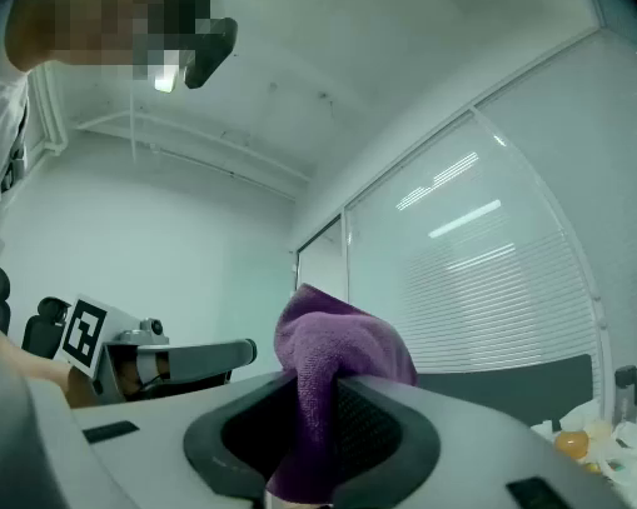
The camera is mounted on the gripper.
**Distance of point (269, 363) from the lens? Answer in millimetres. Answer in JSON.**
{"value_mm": 1679}

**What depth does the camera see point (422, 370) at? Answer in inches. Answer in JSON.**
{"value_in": 28.1}

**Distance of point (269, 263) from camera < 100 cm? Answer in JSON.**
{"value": false}

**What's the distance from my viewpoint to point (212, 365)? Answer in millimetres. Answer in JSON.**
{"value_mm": 127}

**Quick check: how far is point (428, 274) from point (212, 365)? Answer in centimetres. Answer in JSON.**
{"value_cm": 99.5}

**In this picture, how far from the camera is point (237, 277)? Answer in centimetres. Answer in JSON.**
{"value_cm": 194.4}

